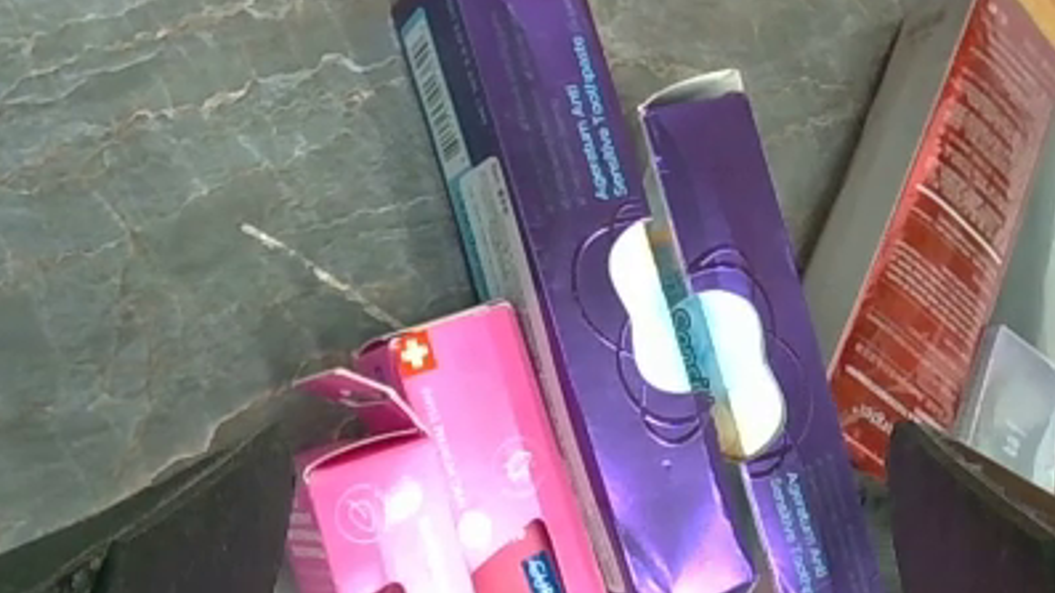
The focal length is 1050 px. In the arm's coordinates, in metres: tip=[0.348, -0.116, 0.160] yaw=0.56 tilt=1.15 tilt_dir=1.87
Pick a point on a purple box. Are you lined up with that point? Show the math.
Purple box: pixel (556, 291)
Spot straight below the gripper: (351, 485)
Offset right in the image ≈ 0.047 m
Offset up in the image ≈ 0.049 m
Image right, in the arm's axes = (cos(yaw), sin(yaw)) = (cos(0.56), sin(0.56)) = (0.847, 0.531)
Image up, in the arm's axes = (-sin(yaw), cos(yaw)) = (-0.531, 0.847)
Move = offset right · image right + offset up · image up = 0.047 · (0.847, 0.531) + 0.049 · (-0.531, 0.847) = (0.014, 0.066) m
Goal = tip + move = (0.348, -0.116) + (0.014, 0.066) = (0.362, -0.050) m
Length of the move = √(0.014² + 0.066²) = 0.067 m
Lined up (within 0.02 m)? 0.067 ≥ 0.02, so no
